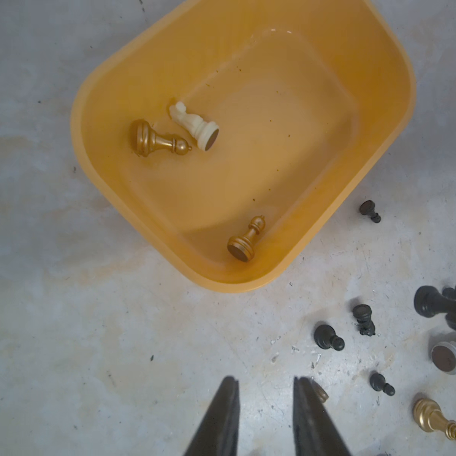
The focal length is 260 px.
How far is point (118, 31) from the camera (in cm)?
22.0
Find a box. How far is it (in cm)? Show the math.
Position in the image: (121, 67)
Endpoints: (157, 21), (341, 202)
Size in the image = √((341 − 157)² + (202 − 21)²) = 258 px
Real size ≈ 16.6 cm
Depth = focal length × real size ÷ size in the image = 260 × 16.6 ÷ 258 = 16.7 cm
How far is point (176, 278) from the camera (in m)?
0.215
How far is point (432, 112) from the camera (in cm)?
29.7
